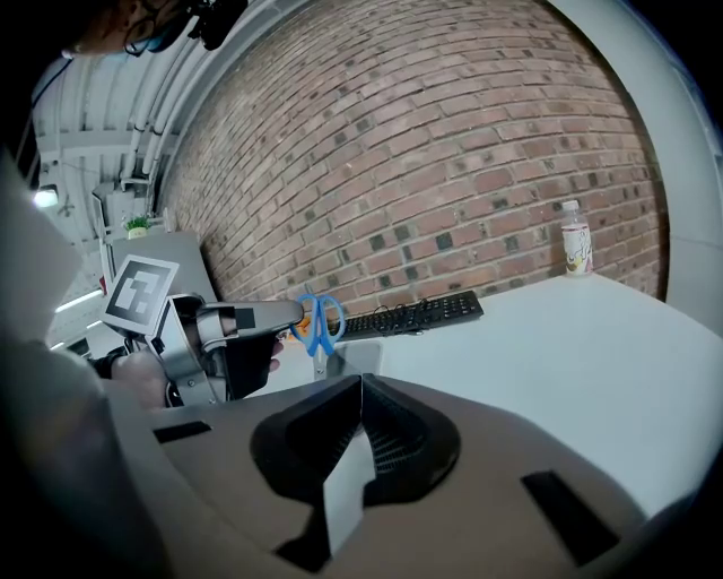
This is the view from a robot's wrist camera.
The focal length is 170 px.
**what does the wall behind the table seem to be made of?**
brick

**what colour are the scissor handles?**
blue

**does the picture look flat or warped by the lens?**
warped, like a fisheye

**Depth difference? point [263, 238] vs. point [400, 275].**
Around 14.3 cm

